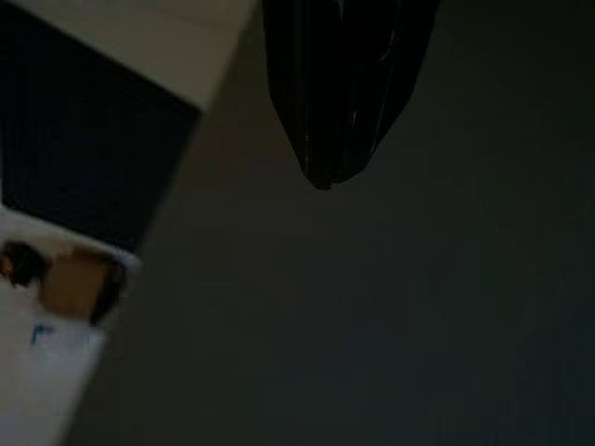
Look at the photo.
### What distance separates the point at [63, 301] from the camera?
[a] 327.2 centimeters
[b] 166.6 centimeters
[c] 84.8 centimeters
c

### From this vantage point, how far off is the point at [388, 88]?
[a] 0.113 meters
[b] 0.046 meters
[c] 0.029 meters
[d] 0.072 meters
d

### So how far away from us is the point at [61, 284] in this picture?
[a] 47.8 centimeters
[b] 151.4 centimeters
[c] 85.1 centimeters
c

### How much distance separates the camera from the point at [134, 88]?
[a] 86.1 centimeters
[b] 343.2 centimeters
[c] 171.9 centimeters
a

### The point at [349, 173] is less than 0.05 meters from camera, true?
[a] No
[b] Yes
a

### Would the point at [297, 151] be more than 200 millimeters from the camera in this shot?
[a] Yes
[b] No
b

